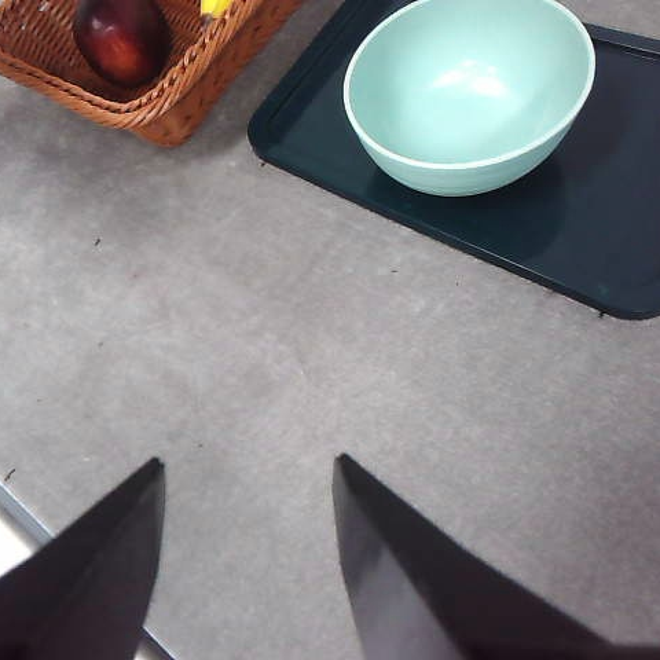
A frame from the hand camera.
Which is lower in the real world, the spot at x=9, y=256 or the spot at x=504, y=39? spot at x=9, y=256
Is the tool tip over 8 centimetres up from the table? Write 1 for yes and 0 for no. 1
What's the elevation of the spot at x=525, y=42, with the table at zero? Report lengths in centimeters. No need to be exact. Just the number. 3
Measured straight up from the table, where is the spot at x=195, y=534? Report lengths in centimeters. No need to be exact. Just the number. 0
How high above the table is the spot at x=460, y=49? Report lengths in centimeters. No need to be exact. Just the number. 2
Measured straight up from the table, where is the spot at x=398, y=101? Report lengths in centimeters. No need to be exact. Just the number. 2
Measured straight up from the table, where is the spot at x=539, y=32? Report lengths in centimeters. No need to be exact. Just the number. 4
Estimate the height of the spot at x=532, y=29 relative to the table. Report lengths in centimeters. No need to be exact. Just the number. 4
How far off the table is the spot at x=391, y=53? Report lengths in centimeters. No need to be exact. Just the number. 4
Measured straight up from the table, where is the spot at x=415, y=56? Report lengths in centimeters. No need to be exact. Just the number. 3
